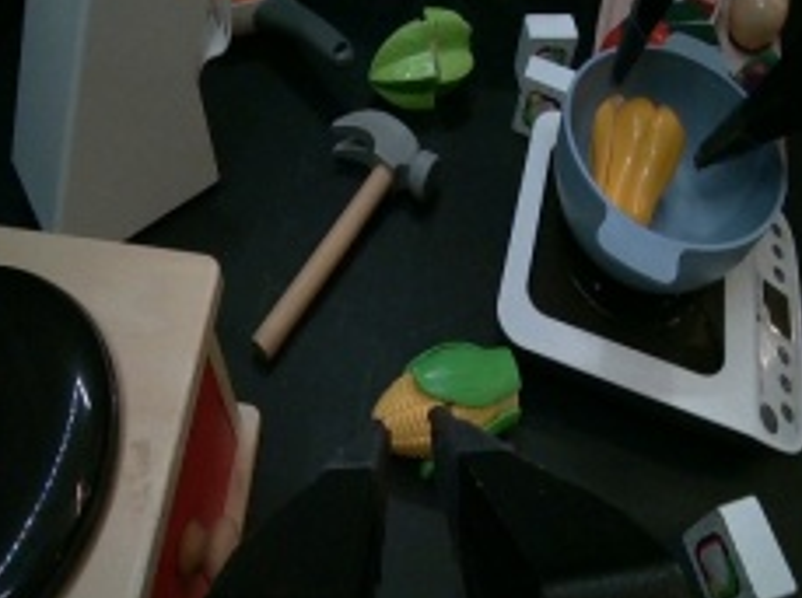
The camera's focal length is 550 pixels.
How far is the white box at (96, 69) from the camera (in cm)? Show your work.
Physical size ≈ 9.6 cm
Opposite edges: (19, 63), (197, 79)
Size in pixels = √((197 - 19)² + (79 - 63)²) = 179 px
Distance from the camera = focal length × physical size / size in pixels = 550 × 9.6 / 179 = 29.5 cm
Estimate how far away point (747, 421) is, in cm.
27.4
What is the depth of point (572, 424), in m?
0.294
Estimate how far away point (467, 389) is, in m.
0.263
